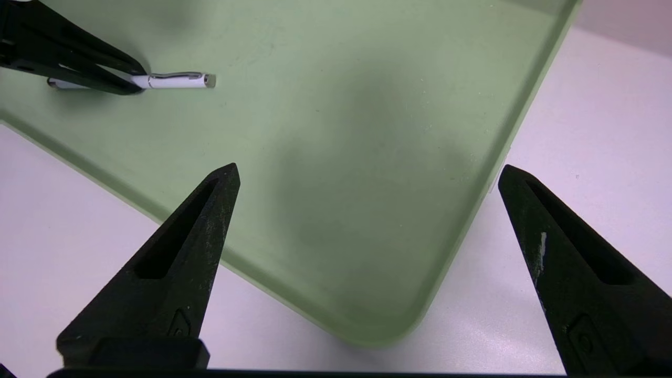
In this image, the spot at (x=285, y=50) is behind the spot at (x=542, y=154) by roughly 39 millimetres.
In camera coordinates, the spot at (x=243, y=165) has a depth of 222 millimetres.
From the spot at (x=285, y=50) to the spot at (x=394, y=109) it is 87 millimetres.
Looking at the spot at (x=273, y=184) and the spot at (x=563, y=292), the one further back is the spot at (x=273, y=184).
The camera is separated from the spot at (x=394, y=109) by 210 millimetres.
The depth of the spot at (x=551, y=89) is 198 millimetres.
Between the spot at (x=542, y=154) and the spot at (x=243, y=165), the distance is 181 millimetres.
